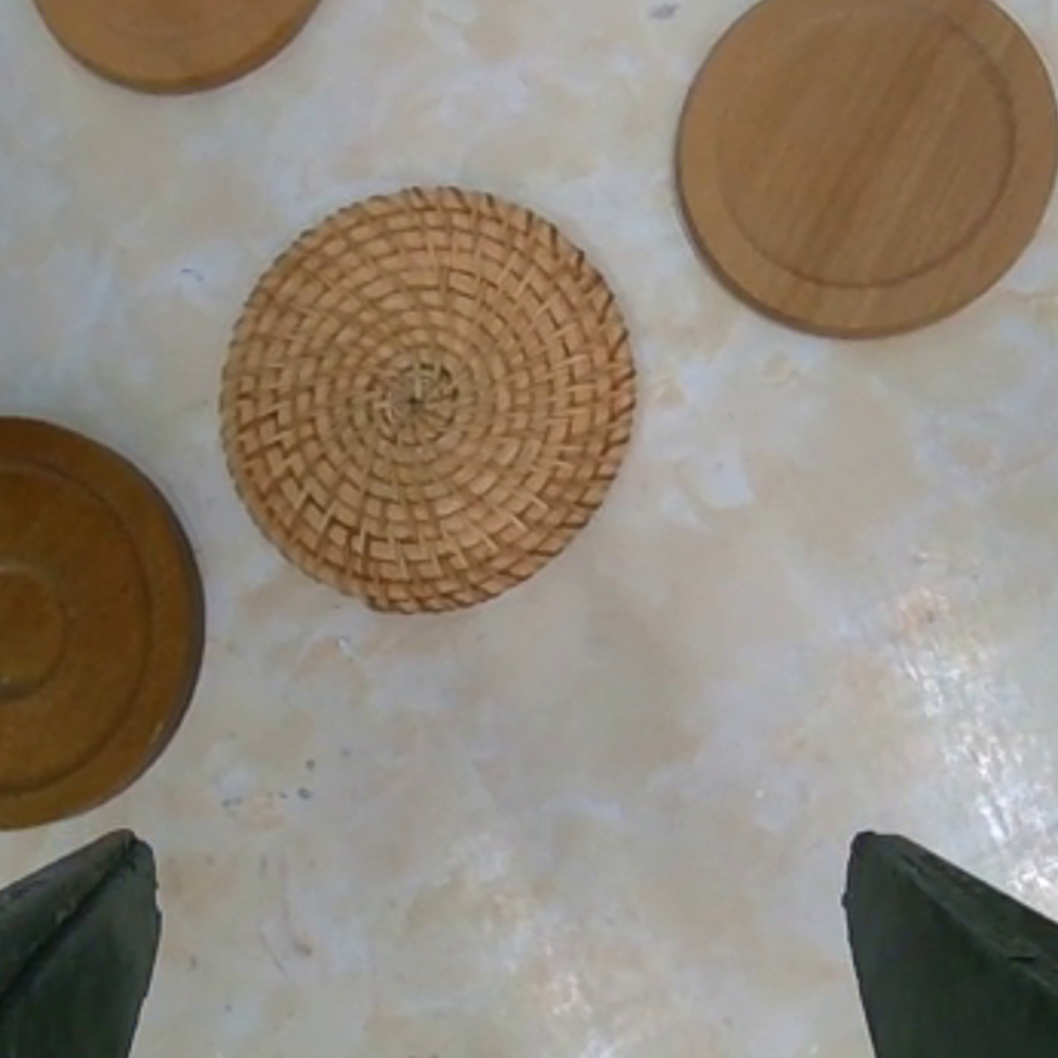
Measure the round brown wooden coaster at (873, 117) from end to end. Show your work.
True span ≈ 9.1 cm
Endpoints: (730, 287), (1005, 12)
Span in the image = √((1005 - 730)² + (287 - 12)²) = 389 px
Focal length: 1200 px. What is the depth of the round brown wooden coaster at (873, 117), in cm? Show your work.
Depth = focal length · true span / span in the image = 1200 · 9.1 / 389 = 28.1 cm
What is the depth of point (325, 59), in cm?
31.4
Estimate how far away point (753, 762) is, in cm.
29.5
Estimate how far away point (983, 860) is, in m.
0.286
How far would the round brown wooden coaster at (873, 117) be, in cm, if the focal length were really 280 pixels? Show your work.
Depth = focal length · true span / span in the image = 280 · 9.1 / 389 = 6.6 cm
